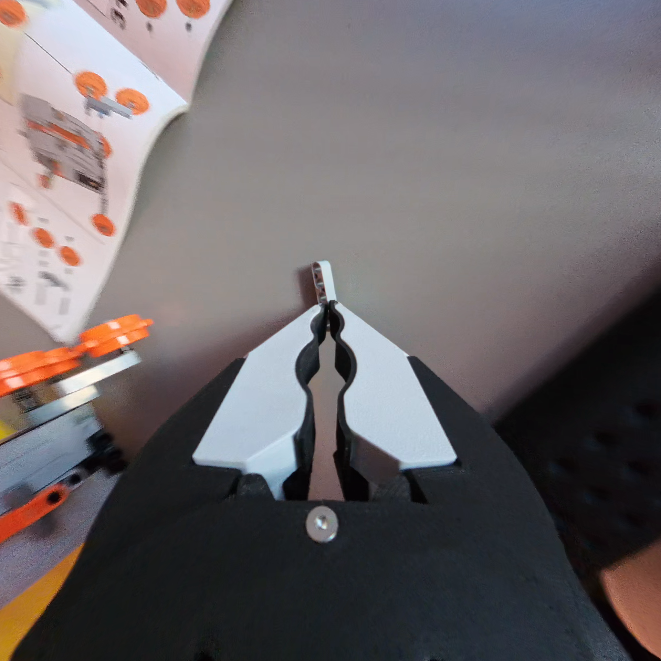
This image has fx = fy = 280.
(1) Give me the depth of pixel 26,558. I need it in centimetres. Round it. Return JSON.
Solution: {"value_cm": 11}
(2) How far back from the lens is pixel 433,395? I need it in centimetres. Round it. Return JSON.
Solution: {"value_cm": 8}
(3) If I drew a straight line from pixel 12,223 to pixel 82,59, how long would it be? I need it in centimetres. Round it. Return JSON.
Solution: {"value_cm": 11}
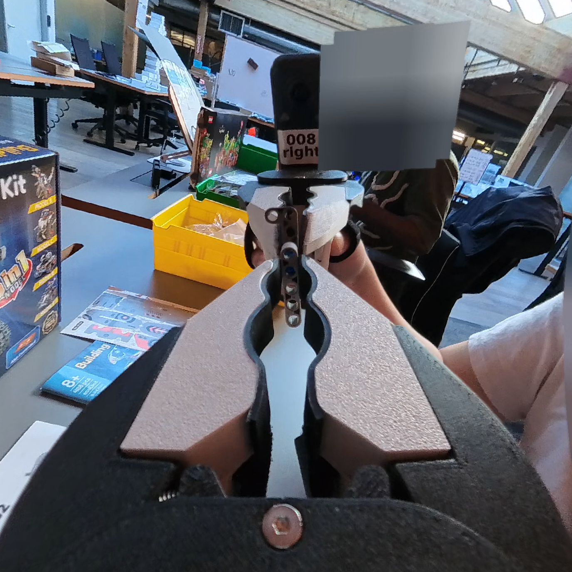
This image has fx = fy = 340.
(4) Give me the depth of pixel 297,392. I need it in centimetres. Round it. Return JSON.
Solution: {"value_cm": 47}
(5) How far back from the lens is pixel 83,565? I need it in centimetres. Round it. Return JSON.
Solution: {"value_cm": 5}
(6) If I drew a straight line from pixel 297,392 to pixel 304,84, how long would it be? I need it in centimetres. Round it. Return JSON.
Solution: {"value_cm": 37}
